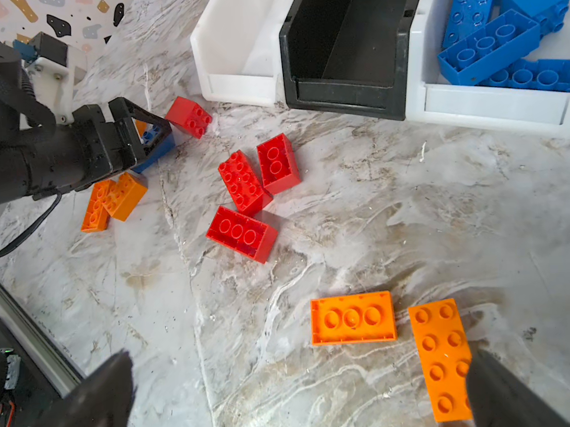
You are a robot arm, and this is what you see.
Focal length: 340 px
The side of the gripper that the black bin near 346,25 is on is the right.
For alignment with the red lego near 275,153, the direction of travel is left.
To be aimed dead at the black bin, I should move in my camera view up.
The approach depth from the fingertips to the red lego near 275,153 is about ten inches.
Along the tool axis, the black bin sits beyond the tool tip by fourteen inches.
